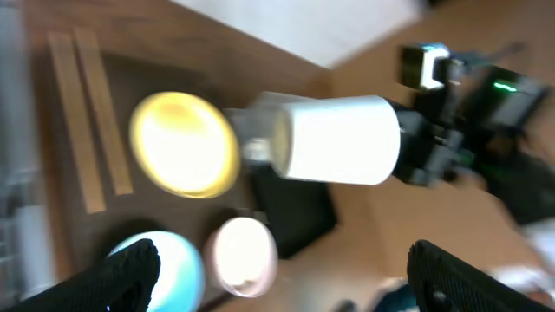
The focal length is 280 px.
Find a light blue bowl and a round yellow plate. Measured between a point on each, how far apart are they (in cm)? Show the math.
Light blue bowl: pixel (178, 290), depth: about 37.9 cm
Round yellow plate: pixel (184, 139), depth: about 48.4 cm
Difference across the image: about 21.2 cm
Depth difference = 48.4 - 37.9 = 10.5 cm
Straight-line distance = sqrt(difference across the image^2 + depth difference^2) = sqrt(21.2^2 + 10.5^2) = 23.7 cm
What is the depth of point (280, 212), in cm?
61.9
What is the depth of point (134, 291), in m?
0.083
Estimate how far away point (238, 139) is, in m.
0.583
